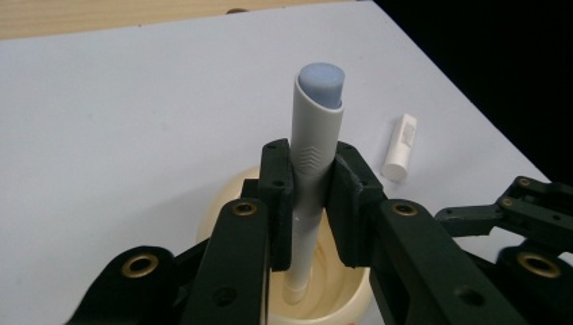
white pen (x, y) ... 311,144
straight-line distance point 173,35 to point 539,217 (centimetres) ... 37.2
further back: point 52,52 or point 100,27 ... point 100,27
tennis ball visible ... N
